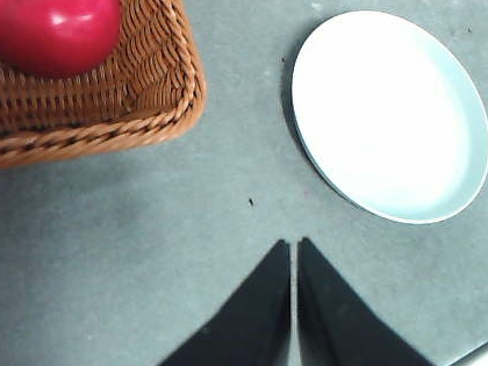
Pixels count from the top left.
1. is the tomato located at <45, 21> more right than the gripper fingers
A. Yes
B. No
B
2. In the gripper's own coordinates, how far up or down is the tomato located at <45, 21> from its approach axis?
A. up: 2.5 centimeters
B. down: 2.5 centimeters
A
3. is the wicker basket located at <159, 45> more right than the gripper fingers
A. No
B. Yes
A
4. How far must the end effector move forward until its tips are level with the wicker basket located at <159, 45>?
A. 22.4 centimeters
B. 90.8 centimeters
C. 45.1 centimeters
A
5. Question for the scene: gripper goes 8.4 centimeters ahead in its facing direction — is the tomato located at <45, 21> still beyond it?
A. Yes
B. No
A
